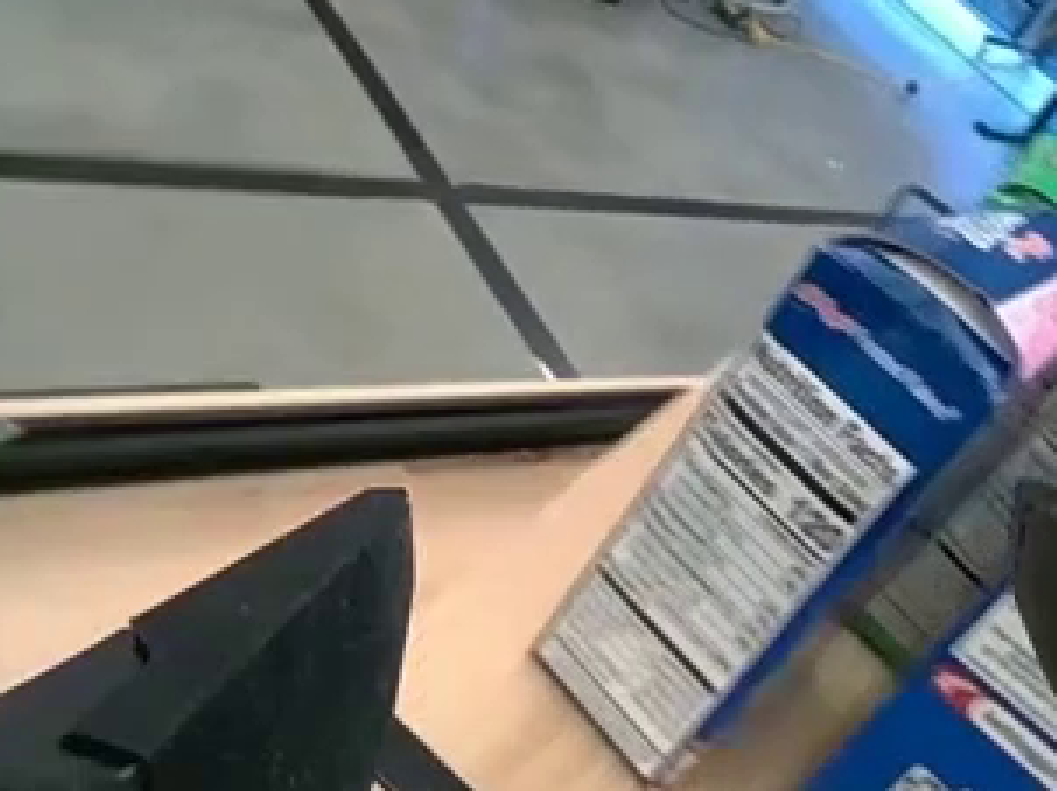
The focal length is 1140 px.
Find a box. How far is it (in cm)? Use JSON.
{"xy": [932, 313], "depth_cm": 18.8}
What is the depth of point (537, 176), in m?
2.065
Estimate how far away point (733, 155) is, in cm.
252.5
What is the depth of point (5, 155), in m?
1.512
